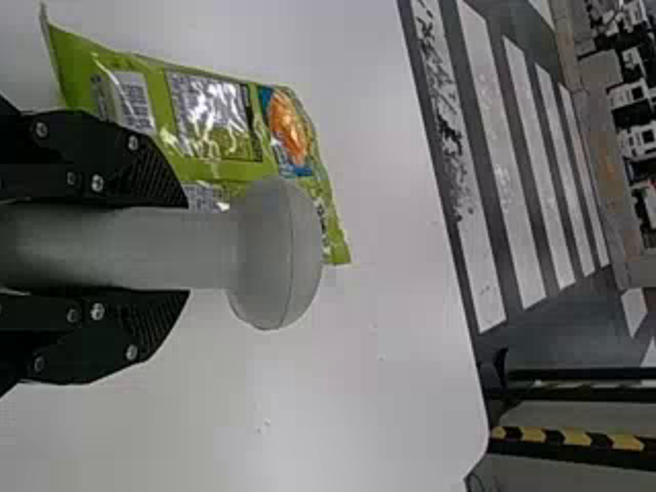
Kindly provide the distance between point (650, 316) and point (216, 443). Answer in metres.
8.90 m
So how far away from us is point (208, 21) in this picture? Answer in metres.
0.38 m
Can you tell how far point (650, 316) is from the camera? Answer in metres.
7.31 m
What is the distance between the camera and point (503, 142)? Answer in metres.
3.29 m
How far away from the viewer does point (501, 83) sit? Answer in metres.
3.53 m
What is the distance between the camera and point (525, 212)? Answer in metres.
3.40 m
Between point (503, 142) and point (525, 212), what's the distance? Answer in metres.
0.56 m
